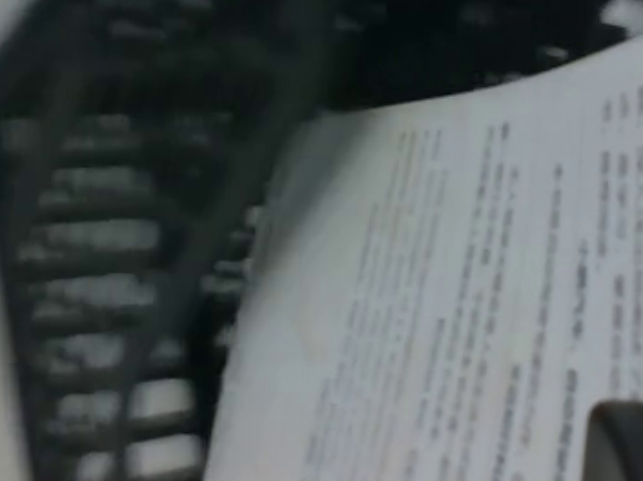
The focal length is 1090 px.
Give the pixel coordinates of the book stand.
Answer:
[153, 208]

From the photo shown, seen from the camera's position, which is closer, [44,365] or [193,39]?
[193,39]

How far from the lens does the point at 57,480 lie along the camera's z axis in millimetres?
408

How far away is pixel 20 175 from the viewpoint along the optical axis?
1.358ft

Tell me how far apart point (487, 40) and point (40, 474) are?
235 mm

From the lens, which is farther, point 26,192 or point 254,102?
point 26,192

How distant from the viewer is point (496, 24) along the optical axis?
0.316m

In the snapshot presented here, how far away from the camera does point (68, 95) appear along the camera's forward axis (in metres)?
0.370

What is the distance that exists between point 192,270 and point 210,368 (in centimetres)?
16.0

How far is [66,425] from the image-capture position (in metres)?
0.402

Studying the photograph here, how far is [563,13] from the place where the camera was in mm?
301

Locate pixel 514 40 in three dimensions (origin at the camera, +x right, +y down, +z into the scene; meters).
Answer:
(0.055, -0.057, 0.312)

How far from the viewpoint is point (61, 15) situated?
367mm

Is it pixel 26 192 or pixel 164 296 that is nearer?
pixel 164 296

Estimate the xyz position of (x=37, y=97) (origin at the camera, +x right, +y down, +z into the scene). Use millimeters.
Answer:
(-104, -52, 395)

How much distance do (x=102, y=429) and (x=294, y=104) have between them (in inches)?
6.51

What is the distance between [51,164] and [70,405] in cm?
8.8

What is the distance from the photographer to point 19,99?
0.410 meters
